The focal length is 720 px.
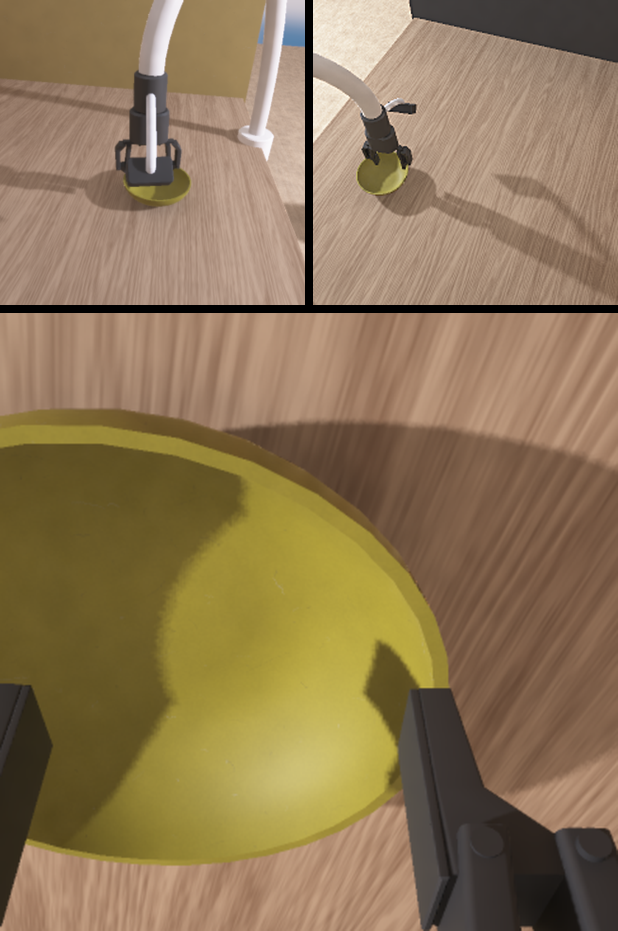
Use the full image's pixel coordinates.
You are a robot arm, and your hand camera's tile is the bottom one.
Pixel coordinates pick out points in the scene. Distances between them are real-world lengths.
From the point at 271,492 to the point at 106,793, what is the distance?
104 mm

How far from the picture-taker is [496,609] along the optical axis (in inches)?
7.10

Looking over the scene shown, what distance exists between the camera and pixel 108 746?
0.20 m

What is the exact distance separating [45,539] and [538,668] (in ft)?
0.42

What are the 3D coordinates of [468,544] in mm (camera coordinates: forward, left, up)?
(166, -36, 18)

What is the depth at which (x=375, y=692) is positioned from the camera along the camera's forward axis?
0.567 feet

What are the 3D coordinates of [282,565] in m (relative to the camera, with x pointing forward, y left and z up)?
(0.165, 0.006, 0.013)

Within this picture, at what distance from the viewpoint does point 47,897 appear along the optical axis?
289 mm

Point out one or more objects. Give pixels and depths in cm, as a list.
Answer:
- bowl (122,628): 17.8 cm

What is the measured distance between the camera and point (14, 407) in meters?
0.14

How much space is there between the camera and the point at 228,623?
17.7 centimetres

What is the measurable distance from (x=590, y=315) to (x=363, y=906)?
0.24 meters

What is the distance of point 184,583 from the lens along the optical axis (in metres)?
0.17

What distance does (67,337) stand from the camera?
0.430 ft
